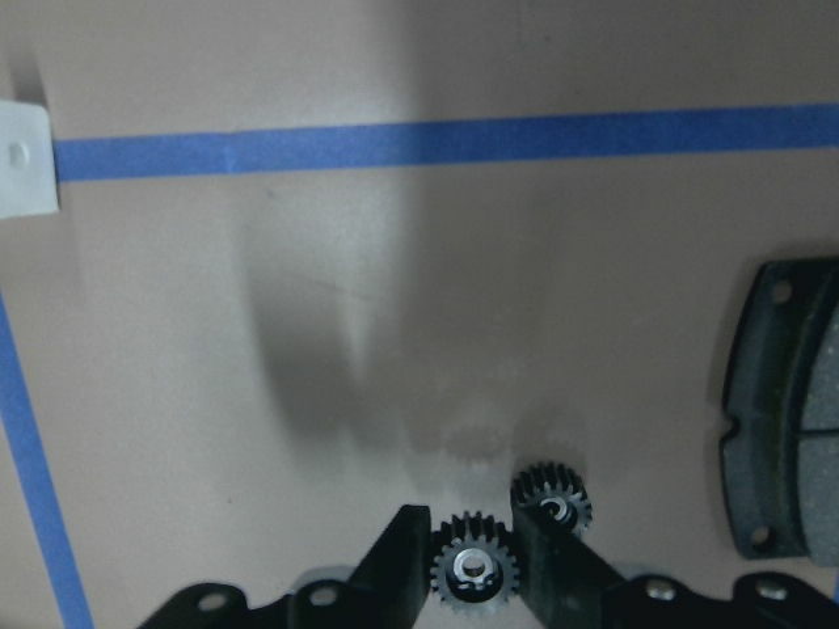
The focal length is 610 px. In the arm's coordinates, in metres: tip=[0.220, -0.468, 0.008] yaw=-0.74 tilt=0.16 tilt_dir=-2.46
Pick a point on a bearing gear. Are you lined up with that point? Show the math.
Bearing gear: pixel (552, 485)
Going straight down, the gripper lands at: (470, 534)
Offset right in the picture ≈ 0.023 m
Offset up in the picture ≈ 0.009 m
Picture right, in the arm's axes = (cos(yaw), sin(yaw)) = (cos(-0.74), sin(-0.74)) = (0.738, -0.674)
Picture up, in the arm's axes = (-sin(yaw), cos(yaw)) = (0.674, 0.738)
Move = offset right × picture right + offset up × picture up = 0.023 × (0.738, -0.674) + 0.009 × (0.674, 0.738) = (0.023, -0.009) m
New position = tip + move = (0.220, -0.468) + (0.023, -0.009) = (0.243, -0.477) m
Distance to move = √(0.023² + (-0.009)²) = 0.025 m
Lined up (within 0.02 m)? 0.025 ≥ 0.02, so no
